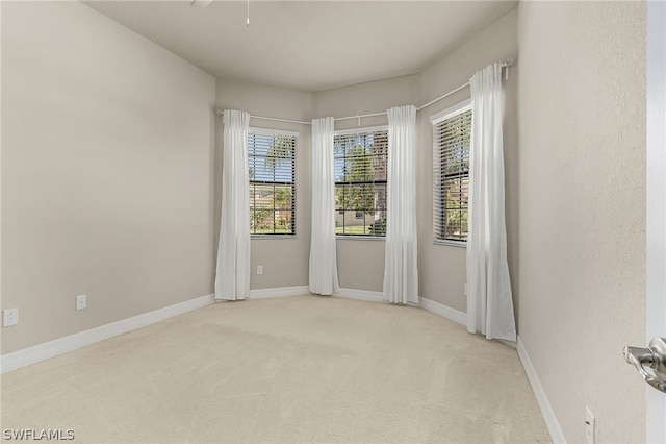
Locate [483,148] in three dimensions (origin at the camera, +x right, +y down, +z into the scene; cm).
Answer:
(137, -67, 306)

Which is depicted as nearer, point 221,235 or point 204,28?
point 204,28

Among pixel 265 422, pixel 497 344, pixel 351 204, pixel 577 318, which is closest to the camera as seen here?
pixel 577 318

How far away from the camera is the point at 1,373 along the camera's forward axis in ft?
7.55

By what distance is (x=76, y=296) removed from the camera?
111 inches

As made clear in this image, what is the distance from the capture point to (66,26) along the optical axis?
108 inches

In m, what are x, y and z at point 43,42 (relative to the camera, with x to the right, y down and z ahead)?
(-2.25, -1.39, 2.60)

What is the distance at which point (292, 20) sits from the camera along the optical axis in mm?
3082

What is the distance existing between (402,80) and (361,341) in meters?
3.22

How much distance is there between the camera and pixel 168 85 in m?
3.71

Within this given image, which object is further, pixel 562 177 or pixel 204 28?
pixel 204 28

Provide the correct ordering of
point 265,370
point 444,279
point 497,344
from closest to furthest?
point 265,370 < point 497,344 < point 444,279

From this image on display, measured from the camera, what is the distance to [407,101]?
14.0 ft

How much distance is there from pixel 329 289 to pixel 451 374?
2.45m

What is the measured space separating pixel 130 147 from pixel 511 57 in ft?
11.9

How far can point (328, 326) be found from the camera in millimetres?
3373

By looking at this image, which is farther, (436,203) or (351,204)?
(351,204)

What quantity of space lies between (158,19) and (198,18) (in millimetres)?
379

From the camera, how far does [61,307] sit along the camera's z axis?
2721 millimetres

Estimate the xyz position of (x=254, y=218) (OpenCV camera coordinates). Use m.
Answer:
(-1.09, -0.05, 4.66)

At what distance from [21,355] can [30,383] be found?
0.39m

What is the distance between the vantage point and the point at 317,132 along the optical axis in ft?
15.3

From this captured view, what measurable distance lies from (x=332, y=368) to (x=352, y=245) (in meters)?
2.35
